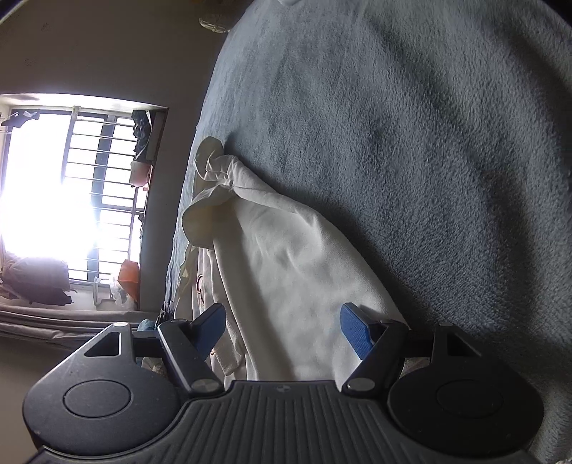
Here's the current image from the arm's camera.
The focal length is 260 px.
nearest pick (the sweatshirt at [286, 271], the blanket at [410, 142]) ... The blanket.
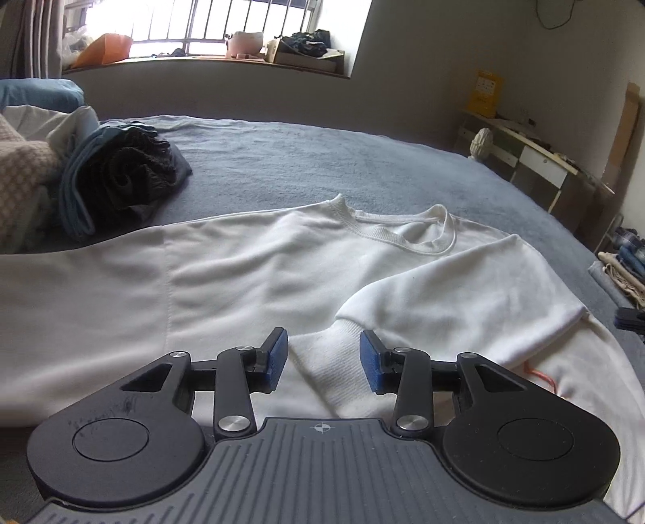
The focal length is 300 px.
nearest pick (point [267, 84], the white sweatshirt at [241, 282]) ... The white sweatshirt at [241, 282].
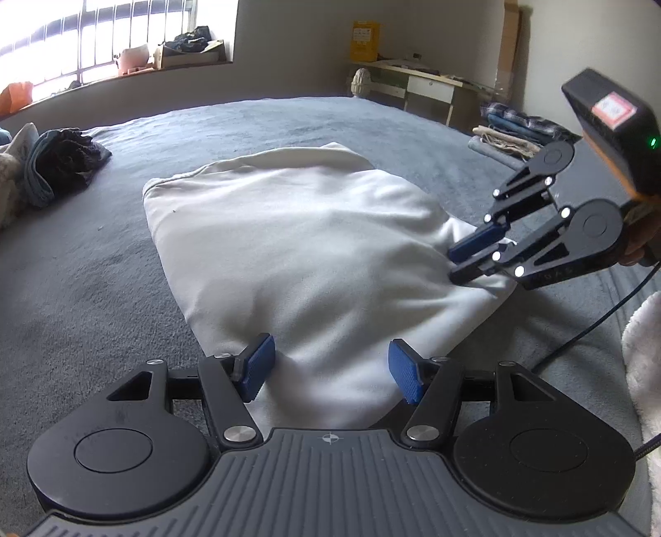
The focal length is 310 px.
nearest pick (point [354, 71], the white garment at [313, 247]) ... The white garment at [313, 247].
